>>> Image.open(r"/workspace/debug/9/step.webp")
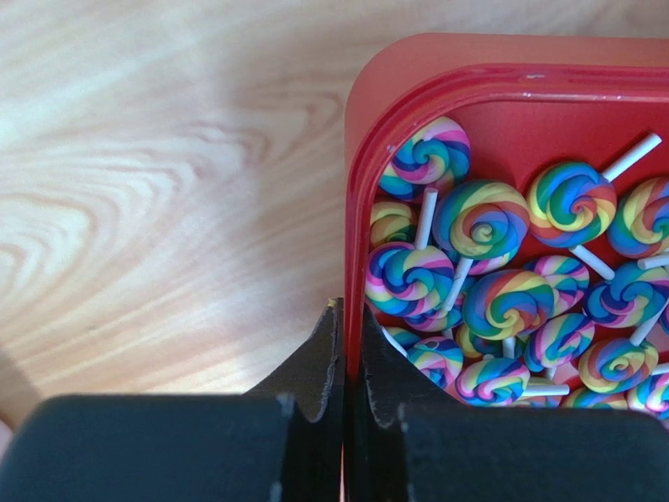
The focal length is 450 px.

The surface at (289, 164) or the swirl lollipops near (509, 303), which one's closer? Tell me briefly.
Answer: Going with the swirl lollipops near (509, 303).
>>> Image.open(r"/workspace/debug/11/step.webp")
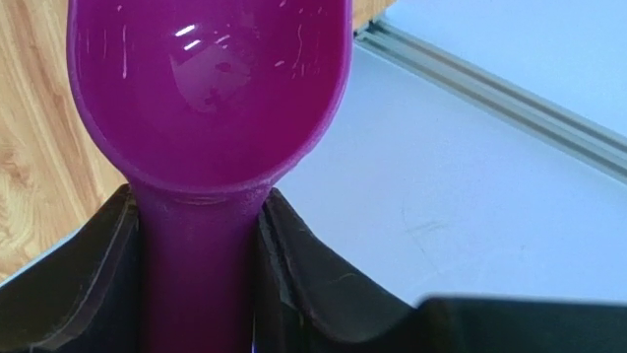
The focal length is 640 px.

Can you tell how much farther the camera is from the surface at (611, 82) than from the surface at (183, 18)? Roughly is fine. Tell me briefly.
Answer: Roughly 570 mm farther from the camera.
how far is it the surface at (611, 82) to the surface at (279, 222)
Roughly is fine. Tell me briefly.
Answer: That's roughly 650 mm.
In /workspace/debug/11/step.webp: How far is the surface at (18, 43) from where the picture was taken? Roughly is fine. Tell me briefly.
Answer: 419 mm.
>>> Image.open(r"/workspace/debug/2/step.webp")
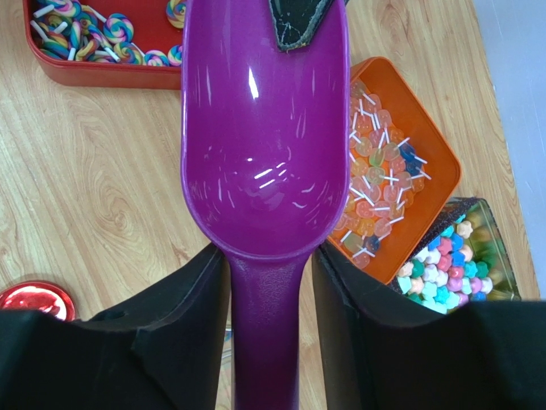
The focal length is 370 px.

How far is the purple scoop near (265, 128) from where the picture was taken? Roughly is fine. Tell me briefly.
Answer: It's about 139 mm away.
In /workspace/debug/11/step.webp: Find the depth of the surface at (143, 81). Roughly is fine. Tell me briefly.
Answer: The surface at (143, 81) sits about 111 mm away.
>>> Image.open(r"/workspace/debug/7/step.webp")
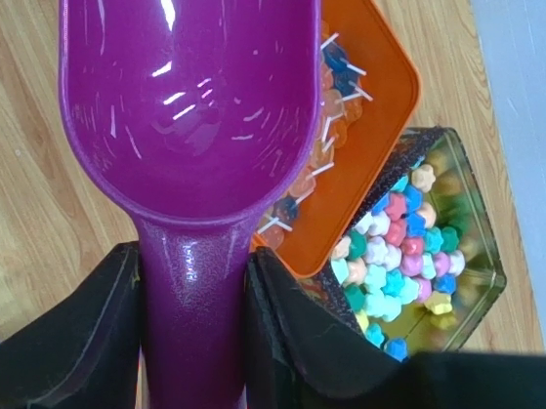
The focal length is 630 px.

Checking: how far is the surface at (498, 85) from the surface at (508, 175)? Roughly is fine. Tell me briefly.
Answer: roughly 98 mm
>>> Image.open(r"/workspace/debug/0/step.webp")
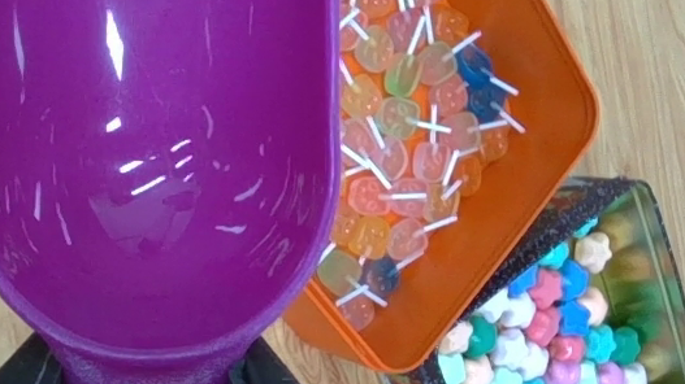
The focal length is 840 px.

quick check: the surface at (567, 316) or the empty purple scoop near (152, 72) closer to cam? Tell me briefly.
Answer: It looks like the empty purple scoop near (152, 72) is nearer.
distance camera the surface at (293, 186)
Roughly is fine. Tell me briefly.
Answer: Approximately 119 mm.
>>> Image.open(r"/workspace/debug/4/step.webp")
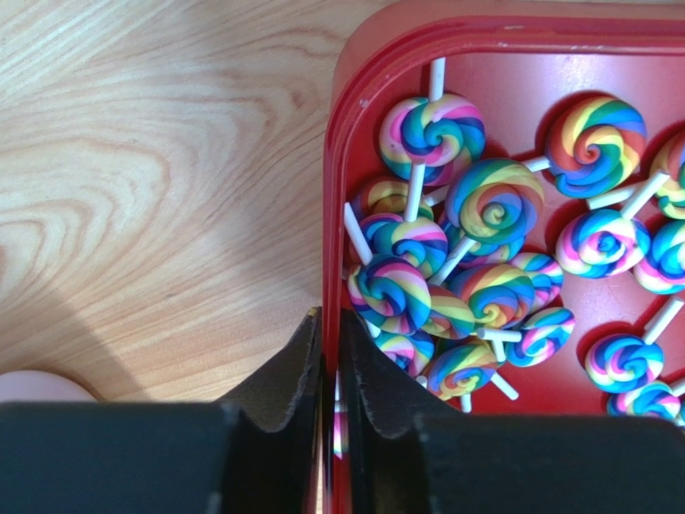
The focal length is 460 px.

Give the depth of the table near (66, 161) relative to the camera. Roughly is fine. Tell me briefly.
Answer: I'd say 136 mm.
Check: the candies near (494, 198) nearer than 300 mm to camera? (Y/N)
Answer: Y
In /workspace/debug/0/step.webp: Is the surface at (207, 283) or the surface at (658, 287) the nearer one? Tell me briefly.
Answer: The surface at (207, 283) is closer.
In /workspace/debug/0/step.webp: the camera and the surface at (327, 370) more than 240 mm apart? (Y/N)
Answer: Y
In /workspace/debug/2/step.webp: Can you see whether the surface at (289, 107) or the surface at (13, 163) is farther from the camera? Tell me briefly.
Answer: That would be the surface at (13, 163).
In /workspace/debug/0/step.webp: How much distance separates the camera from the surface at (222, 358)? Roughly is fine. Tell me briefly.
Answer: I'd estimate 110 mm.
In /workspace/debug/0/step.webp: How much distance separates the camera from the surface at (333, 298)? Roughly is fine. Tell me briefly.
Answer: The surface at (333, 298) sits about 433 mm away.
